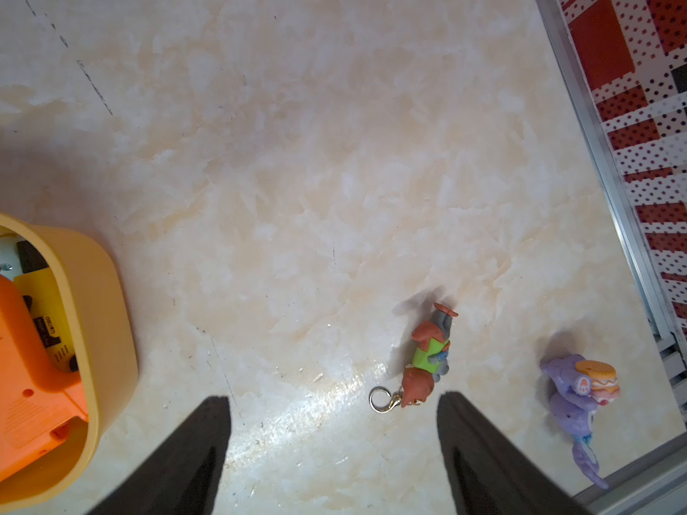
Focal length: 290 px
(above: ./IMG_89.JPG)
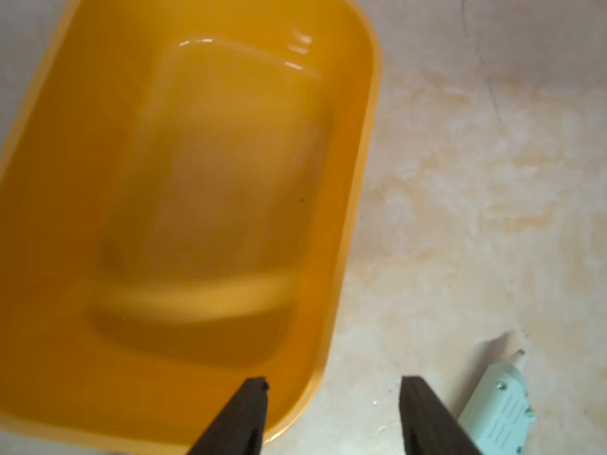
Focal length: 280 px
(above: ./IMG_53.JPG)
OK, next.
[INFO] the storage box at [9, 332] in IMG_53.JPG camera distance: 15.3 cm
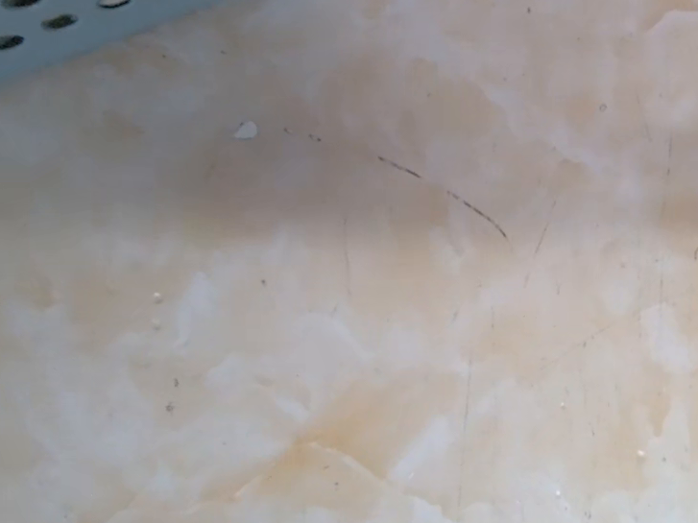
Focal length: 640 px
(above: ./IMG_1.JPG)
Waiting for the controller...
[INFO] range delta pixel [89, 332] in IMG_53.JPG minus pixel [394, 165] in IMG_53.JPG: -3.5 cm
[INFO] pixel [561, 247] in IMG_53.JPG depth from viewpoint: 22.4 cm
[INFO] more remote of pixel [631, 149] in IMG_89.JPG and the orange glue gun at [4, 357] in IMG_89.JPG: pixel [631, 149] in IMG_89.JPG
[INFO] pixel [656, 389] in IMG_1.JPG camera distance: 19.6 cm
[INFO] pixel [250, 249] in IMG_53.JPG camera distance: 20.4 cm
